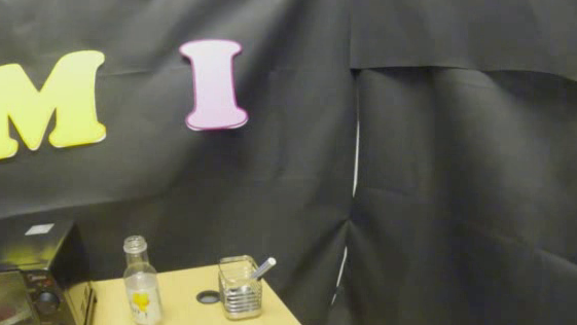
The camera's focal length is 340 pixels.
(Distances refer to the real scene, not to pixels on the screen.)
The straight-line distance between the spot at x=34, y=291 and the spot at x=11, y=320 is 3.8 in.
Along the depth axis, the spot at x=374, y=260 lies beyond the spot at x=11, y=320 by 23.3 in.
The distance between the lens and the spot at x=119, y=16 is 29.2 in.
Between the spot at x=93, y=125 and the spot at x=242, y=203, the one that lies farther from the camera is the spot at x=242, y=203.
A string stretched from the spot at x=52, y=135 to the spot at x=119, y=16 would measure 16.2 in.
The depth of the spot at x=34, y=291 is 12.7 in.
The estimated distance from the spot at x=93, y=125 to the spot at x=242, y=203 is 18.1 in.
